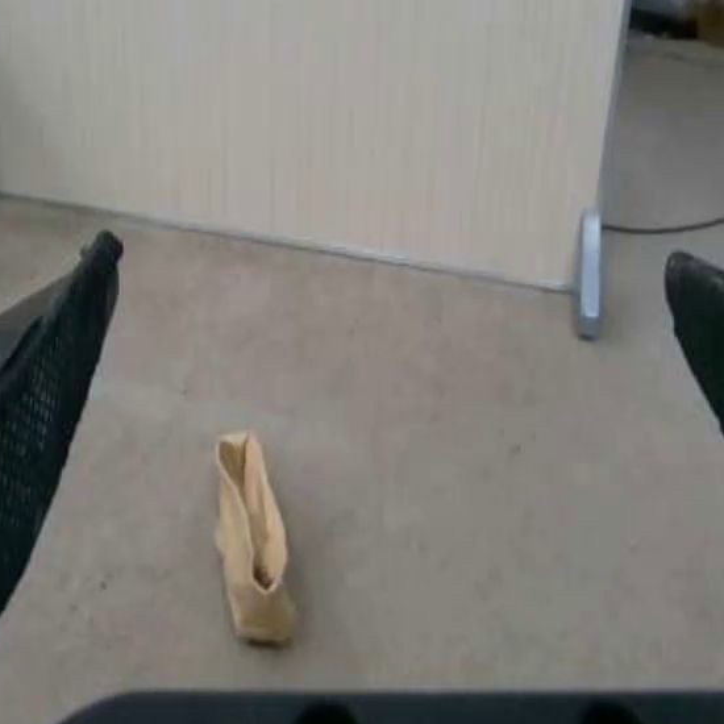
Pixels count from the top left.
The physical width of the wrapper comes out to 0.069 m.
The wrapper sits 0.582 m from the camera.
